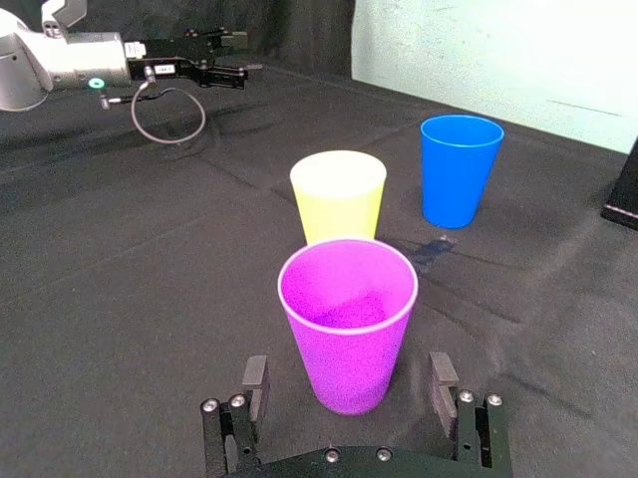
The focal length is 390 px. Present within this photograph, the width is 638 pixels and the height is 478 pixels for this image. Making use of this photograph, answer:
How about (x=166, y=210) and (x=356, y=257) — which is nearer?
(x=356, y=257)

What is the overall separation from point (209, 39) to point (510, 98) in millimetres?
587

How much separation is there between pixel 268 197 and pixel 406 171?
15.3cm

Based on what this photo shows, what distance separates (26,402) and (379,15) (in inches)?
39.64

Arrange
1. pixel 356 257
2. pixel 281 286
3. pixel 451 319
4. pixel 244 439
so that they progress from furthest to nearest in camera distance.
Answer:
1. pixel 451 319
2. pixel 356 257
3. pixel 281 286
4. pixel 244 439

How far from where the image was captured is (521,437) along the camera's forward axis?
200 millimetres

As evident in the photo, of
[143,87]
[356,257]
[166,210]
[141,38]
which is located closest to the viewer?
[356,257]

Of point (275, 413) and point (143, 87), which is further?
point (143, 87)

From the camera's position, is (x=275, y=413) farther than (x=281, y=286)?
Yes

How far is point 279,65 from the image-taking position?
81.9 centimetres

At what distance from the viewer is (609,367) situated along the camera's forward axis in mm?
229

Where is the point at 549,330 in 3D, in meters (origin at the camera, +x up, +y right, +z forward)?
(-0.055, 0.147, 0.253)

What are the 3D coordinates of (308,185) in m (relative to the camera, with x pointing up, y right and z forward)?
(0.042, -0.010, 0.277)

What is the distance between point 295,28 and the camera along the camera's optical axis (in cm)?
94.2

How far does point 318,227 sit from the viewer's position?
0.852ft

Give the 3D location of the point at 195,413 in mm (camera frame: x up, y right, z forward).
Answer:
(-94, -71, 218)

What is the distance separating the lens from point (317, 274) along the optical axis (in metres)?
0.211

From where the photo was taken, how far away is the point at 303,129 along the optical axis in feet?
1.761

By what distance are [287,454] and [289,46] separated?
97.3 centimetres

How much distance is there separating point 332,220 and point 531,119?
0.681m

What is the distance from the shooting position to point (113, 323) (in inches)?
10.81

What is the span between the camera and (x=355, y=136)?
0.510 meters

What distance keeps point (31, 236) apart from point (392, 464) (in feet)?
1.290
